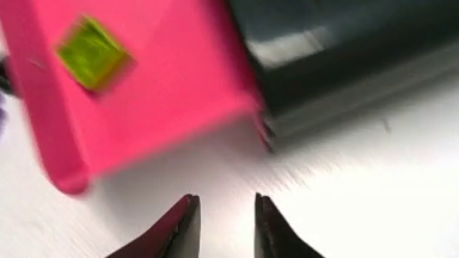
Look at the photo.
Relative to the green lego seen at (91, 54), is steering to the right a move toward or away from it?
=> away from
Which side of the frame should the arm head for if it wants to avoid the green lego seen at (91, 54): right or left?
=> right
